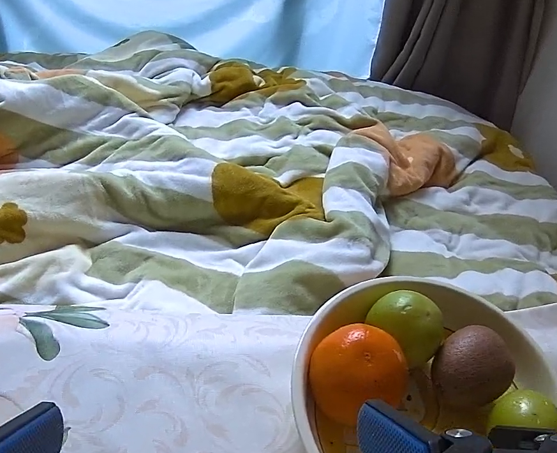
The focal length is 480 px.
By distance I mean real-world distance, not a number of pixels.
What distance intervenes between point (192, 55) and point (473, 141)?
2.199ft

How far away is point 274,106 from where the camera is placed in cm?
97.6

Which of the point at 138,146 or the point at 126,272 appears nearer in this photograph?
the point at 126,272

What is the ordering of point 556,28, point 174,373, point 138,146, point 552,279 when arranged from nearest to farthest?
point 174,373, point 552,279, point 138,146, point 556,28

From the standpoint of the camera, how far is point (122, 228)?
0.62m

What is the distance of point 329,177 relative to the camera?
72.9cm

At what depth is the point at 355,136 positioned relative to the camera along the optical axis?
2.736ft

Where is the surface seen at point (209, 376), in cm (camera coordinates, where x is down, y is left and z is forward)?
(9.0, 4.1, 27.5)

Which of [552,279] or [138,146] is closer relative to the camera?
[552,279]

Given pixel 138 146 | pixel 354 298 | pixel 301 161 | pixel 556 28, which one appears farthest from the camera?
pixel 556 28

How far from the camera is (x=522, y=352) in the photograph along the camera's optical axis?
0.30m

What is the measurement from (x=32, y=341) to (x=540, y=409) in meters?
0.32

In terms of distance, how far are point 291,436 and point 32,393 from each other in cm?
15.5

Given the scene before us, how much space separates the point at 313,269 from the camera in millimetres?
527

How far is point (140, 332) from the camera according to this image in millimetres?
291

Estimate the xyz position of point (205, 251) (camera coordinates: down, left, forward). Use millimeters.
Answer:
(33, 97, 628)

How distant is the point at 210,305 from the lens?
538 mm

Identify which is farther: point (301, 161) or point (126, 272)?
point (301, 161)

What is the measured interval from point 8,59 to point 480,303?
1.17m

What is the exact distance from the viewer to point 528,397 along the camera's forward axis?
23.7 centimetres

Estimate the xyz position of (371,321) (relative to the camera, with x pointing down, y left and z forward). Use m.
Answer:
(0.057, -0.058, 0.285)

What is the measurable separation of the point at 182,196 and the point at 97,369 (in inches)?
16.06
